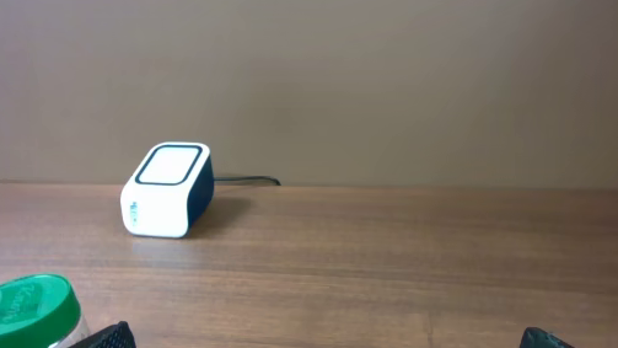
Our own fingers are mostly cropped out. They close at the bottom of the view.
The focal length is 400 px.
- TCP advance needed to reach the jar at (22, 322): 12.2 cm
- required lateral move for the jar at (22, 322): Left
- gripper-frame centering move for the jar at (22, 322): Left 19.3 cm and down 10.5 cm
